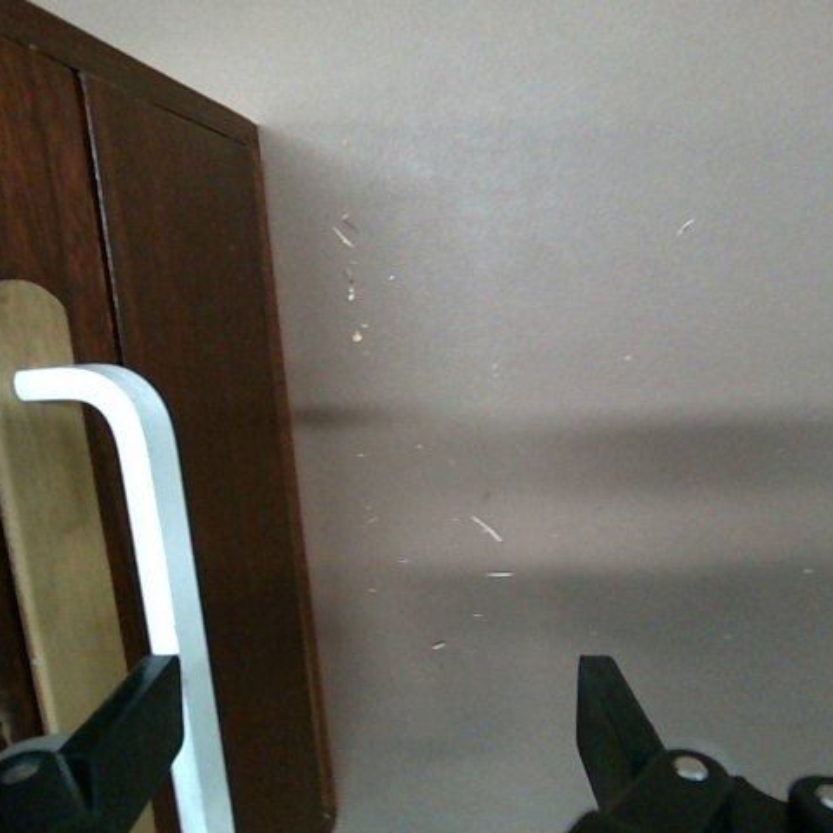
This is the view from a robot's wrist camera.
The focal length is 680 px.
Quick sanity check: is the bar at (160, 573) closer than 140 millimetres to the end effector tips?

yes

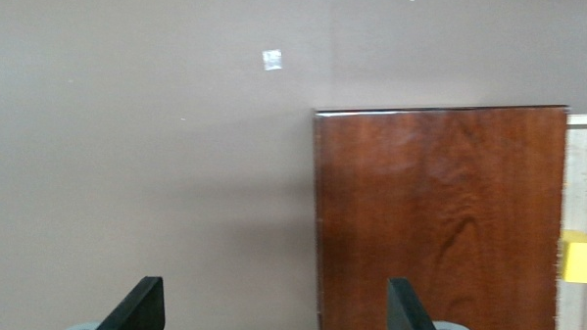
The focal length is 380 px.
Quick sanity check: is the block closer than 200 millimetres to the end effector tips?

no

